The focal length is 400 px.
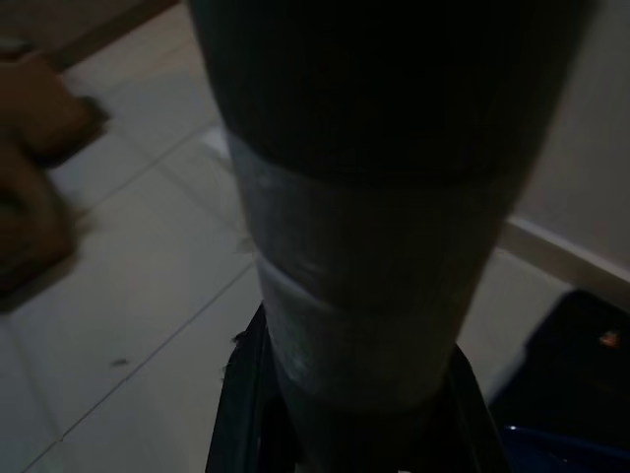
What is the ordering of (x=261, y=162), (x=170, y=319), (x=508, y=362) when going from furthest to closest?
(x=170, y=319) > (x=508, y=362) > (x=261, y=162)

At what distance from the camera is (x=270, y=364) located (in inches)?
2.71

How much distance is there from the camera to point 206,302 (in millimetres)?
913

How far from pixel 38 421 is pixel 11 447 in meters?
0.063

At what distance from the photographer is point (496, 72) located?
0.041 metres

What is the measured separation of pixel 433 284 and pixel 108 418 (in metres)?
0.947

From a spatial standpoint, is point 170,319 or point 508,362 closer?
point 508,362

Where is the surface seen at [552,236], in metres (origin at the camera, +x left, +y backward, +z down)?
(-0.434, -0.735, 0.004)

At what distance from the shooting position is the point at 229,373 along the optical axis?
0.069 m

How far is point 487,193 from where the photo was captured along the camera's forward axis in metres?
0.050

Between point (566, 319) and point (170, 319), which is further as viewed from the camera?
point (170, 319)

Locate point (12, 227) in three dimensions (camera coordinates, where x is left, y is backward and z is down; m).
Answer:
(0.712, -0.921, -0.018)

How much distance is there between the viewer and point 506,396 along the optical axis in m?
0.690

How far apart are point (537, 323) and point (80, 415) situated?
934 mm

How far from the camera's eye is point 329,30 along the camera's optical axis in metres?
0.039

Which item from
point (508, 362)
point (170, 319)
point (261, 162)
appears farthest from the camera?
point (170, 319)

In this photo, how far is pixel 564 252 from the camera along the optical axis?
731mm

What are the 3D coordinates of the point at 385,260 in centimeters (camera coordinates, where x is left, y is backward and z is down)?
(-0.8, -5.0, 0.3)

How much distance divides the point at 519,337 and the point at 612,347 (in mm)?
150

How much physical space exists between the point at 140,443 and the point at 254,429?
872 millimetres

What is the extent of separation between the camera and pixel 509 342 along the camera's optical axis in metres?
0.746

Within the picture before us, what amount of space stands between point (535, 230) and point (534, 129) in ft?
2.636
